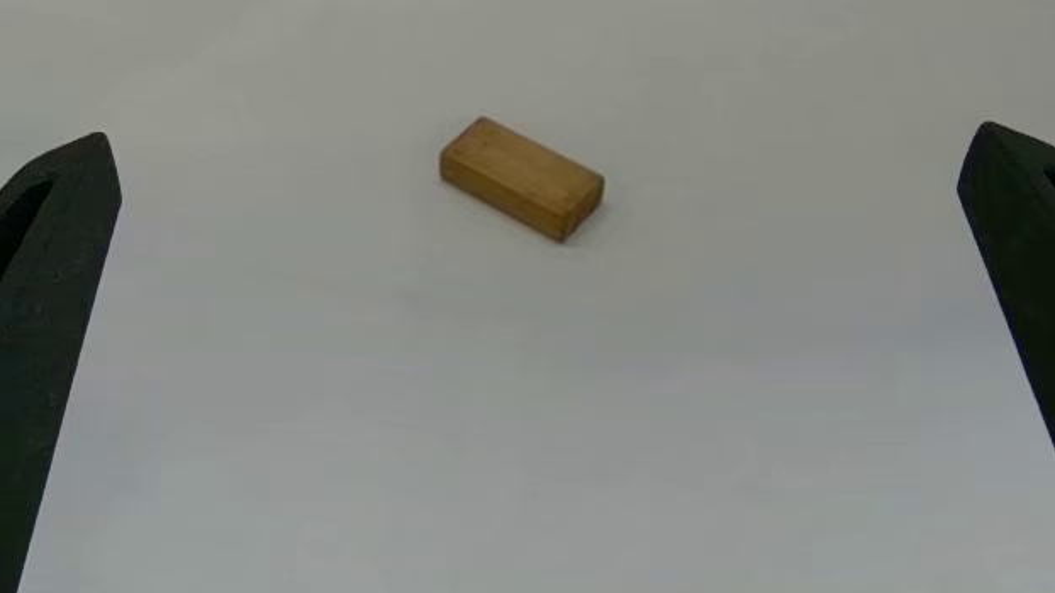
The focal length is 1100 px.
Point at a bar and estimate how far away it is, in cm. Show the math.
Pixel: (524, 178)
Endpoints: (451, 140), (590, 215)
Size in the image = √((590 − 451)² + (215 − 140)²) = 158 px
Physical size ≈ 6.4 cm
Distance = focal length × physical size / size in the image = 1100 × 6.4 / 158 = 44.6 cm
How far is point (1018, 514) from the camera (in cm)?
33.8
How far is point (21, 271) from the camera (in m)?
0.10
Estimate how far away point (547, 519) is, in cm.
33.8
